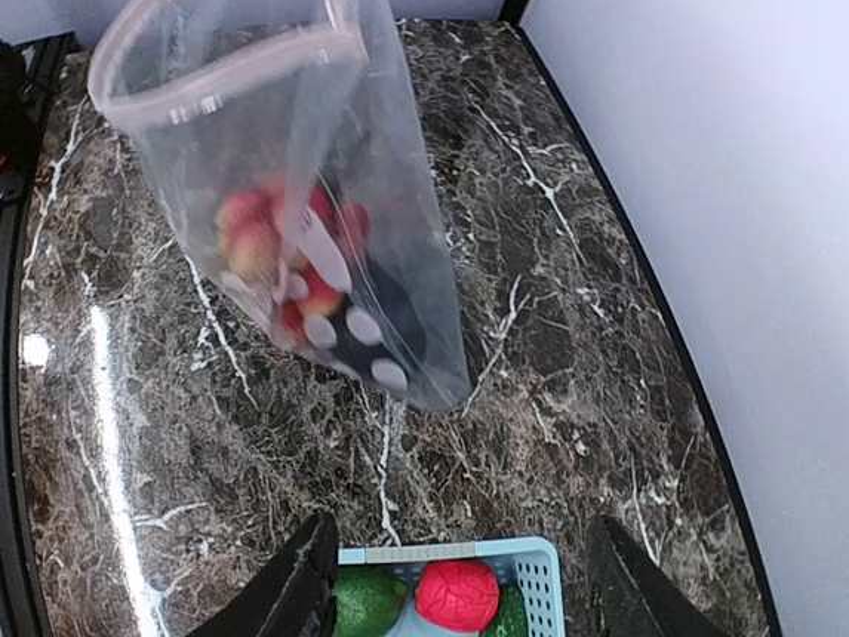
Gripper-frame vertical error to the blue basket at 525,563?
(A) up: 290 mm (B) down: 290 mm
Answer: B
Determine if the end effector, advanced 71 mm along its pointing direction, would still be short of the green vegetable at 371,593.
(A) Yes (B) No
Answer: A
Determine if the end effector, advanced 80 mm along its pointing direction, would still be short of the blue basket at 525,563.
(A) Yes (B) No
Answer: A
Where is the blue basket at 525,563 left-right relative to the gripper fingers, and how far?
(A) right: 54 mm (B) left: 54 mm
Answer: A
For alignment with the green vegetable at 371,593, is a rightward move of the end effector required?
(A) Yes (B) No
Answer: B
